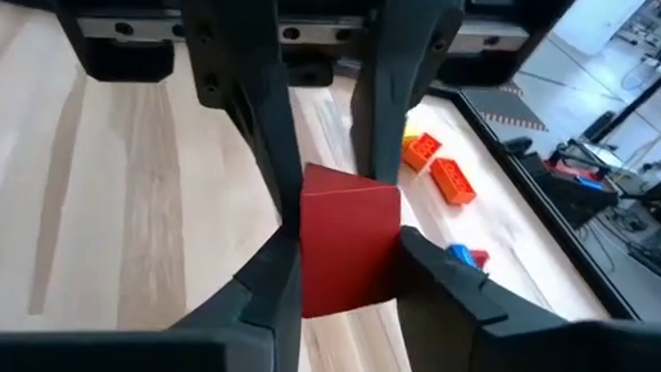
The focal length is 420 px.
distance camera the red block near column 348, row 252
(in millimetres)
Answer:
100 millimetres.
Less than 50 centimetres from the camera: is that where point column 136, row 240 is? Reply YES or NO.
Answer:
YES.
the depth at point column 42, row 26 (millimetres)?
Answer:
443 millimetres.
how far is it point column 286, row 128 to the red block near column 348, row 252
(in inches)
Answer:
1.7 inches.
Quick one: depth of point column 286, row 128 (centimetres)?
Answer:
12.4 centimetres.
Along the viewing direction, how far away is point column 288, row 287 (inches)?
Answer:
3.0 inches.
